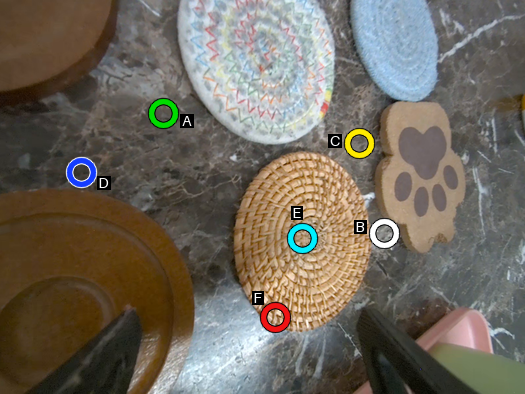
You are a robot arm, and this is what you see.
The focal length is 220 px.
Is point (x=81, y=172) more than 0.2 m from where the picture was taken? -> no
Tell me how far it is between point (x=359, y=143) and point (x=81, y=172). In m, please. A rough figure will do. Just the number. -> 0.18
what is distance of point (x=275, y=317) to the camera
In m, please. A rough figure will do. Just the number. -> 0.13
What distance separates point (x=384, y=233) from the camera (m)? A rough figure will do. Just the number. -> 0.19
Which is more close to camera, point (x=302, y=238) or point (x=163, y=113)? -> point (x=163, y=113)
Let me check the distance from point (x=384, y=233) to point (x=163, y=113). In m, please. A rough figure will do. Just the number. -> 0.18
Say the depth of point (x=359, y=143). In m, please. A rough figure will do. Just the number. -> 0.18
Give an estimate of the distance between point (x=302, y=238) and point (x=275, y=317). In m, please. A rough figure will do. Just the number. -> 0.05
